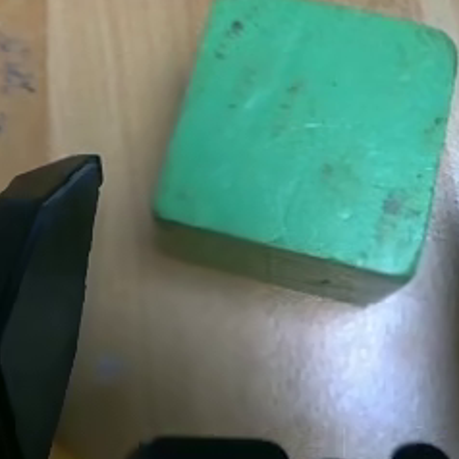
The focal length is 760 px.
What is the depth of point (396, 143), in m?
0.113
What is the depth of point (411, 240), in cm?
10.9
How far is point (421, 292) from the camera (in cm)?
14.3
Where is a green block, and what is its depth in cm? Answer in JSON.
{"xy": [297, 176], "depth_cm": 11.2}
